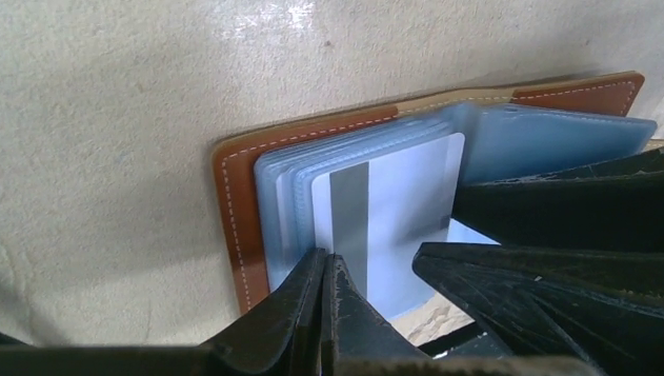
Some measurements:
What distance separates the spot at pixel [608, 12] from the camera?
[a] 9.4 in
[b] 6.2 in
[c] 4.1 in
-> [b] 6.2 in
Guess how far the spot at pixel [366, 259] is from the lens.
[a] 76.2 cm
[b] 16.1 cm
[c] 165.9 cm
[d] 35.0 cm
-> [b] 16.1 cm
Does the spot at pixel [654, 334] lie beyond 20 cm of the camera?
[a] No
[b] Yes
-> [a] No
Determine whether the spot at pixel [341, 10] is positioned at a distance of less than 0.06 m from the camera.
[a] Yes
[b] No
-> [b] No
